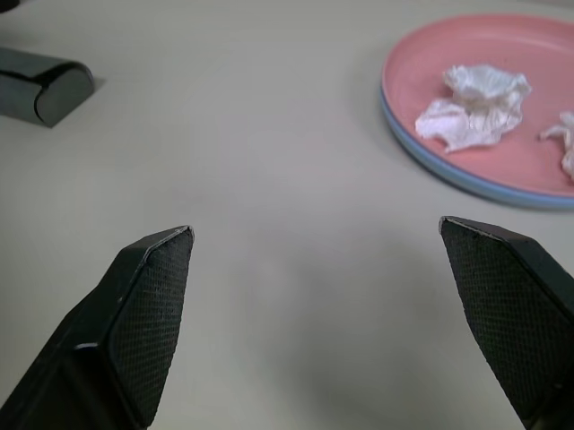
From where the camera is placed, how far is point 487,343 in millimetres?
78

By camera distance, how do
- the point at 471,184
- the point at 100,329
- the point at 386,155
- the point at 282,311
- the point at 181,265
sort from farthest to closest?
the point at 386,155 → the point at 471,184 → the point at 282,311 → the point at 181,265 → the point at 100,329

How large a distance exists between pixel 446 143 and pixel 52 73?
0.304 m

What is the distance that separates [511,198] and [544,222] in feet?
0.088

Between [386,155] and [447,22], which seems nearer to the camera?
[386,155]

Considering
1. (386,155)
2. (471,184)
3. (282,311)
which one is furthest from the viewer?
(386,155)

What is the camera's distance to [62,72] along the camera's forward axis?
0.285 m

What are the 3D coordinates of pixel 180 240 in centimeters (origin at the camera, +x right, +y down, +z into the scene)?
(-2.7, 0.7, 9.3)

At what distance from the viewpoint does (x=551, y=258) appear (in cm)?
6.8

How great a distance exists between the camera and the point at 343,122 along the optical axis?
0.878ft

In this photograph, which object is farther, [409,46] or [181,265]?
[409,46]

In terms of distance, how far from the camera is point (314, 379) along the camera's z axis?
5.84 inches

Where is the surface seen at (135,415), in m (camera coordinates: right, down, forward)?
(-0.026, 0.036, 0.063)

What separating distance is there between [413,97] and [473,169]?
88 mm

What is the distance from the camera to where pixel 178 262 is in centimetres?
9.0

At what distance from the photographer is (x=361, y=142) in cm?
25.2

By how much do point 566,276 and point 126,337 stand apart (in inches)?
3.14

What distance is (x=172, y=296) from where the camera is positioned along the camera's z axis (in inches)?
3.28

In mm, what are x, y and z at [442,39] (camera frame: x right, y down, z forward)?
(133, -144, 290)

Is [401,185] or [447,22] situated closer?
[401,185]

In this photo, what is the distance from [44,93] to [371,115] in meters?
0.256

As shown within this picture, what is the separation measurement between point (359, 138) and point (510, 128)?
0.096 meters

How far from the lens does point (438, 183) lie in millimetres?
223
